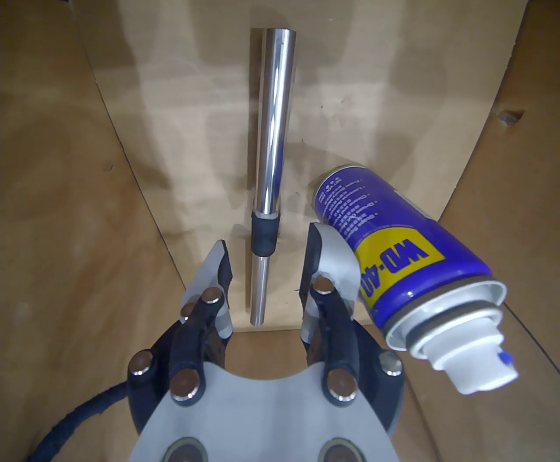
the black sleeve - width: 18mm
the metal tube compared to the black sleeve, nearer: the metal tube
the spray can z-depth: 83mm
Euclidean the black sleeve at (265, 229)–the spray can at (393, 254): 77mm
